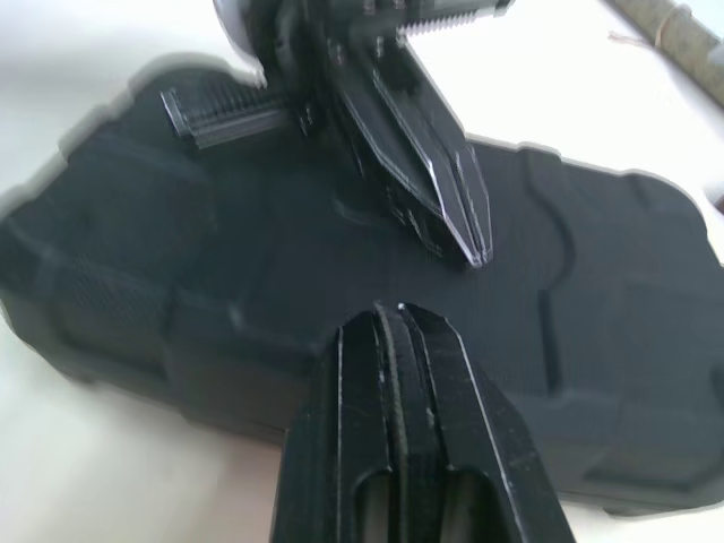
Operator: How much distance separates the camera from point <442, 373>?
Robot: 66 millimetres.
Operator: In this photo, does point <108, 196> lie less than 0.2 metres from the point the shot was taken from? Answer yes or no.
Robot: Yes.
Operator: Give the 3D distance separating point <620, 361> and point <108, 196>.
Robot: 145 millimetres.
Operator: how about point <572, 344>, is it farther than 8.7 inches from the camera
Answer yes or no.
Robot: No.
